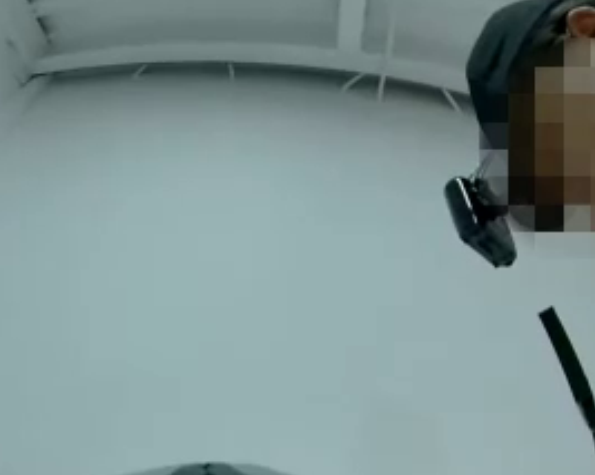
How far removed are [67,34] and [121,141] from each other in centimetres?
93.8

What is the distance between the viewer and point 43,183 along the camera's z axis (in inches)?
41.81

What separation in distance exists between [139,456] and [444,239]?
3.379ft

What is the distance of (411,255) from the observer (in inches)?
39.44

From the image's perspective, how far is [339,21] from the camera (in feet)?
4.103

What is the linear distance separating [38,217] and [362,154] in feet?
3.791

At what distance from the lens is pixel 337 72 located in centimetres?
150.3

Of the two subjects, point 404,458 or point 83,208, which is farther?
point 83,208

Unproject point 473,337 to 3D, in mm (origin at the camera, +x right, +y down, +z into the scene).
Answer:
(481, 248, 880)

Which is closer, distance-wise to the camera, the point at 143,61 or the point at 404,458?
the point at 404,458

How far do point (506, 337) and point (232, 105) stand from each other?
4.040 ft

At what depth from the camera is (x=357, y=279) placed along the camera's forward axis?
93.7 centimetres

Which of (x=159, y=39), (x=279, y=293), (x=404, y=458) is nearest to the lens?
(x=404, y=458)

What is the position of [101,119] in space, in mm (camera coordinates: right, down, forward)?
(-805, -546, 1288)

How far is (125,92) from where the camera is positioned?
140.7 centimetres

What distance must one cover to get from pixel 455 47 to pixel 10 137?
2.022m

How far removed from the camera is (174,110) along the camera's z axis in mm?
1321

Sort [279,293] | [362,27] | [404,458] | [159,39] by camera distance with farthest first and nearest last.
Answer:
[159,39], [362,27], [279,293], [404,458]

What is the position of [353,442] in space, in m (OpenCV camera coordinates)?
(0.147, 0.451, 0.691)

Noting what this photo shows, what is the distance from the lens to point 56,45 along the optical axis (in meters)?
1.506

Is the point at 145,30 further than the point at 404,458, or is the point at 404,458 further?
the point at 145,30

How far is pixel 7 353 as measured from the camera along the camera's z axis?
67.9 centimetres

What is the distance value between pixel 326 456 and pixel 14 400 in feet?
2.687
